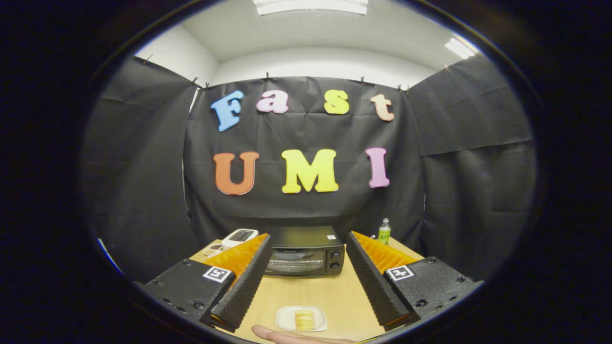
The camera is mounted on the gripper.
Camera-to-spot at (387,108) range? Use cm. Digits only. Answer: 108.9
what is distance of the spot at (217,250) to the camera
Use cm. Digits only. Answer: 64.4
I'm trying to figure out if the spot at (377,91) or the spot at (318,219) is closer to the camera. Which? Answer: spot at (318,219)
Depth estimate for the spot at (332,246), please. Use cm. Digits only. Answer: 48.5
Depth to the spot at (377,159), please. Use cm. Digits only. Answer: 101.0
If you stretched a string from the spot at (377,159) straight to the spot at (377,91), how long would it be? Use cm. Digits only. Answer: 76.6
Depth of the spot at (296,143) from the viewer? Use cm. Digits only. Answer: 102.3
